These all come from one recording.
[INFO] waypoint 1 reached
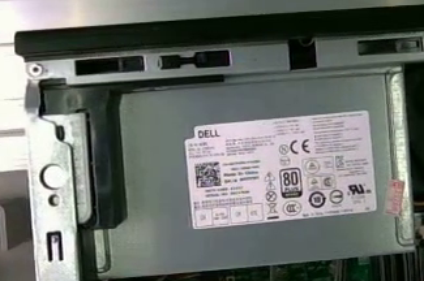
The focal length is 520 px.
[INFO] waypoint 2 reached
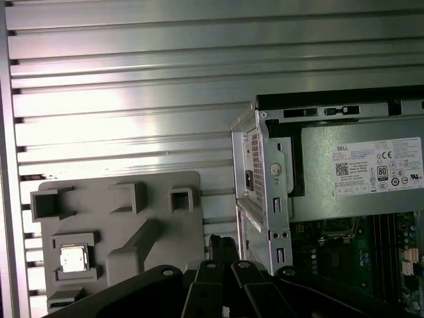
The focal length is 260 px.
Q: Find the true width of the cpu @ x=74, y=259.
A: 0.035 m
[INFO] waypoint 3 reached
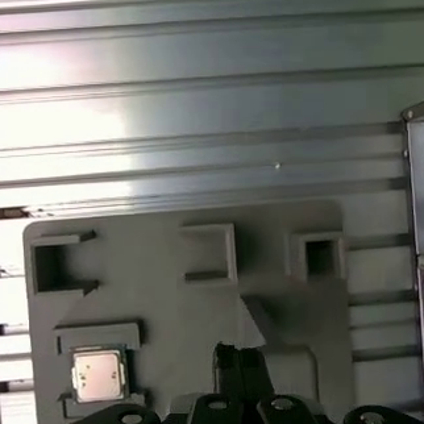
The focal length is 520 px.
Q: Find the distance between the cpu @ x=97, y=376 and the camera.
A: 0.341 m
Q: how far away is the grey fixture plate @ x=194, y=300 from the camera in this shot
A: 0.355 m
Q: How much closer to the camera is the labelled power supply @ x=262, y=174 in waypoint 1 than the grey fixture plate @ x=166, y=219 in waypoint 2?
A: 0.145 m
